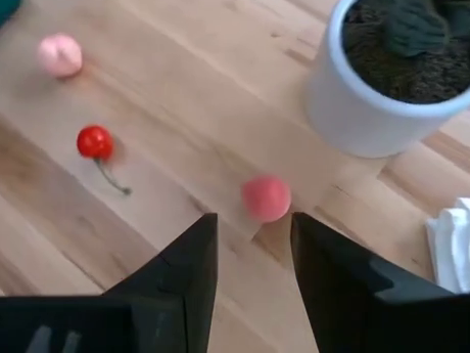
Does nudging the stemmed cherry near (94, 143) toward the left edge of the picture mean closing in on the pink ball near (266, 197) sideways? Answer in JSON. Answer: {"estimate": "no"}
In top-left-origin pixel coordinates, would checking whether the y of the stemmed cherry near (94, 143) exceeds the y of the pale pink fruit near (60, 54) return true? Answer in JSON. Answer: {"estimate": "yes"}
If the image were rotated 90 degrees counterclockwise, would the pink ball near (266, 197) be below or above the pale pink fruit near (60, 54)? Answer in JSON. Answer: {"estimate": "above"}
